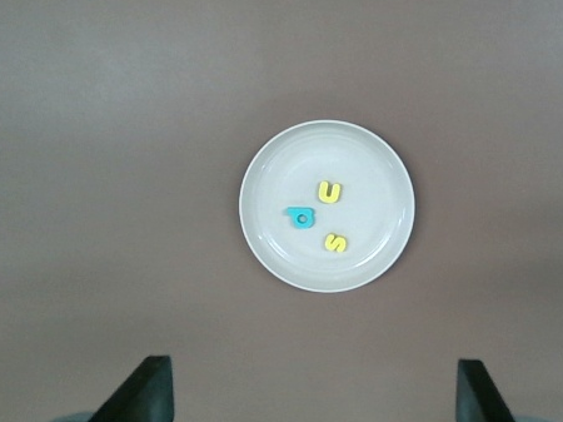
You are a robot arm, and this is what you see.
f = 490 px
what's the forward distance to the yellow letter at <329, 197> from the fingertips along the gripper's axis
403 mm
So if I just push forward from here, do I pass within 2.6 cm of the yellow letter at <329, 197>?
Yep
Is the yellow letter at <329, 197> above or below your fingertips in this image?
Above
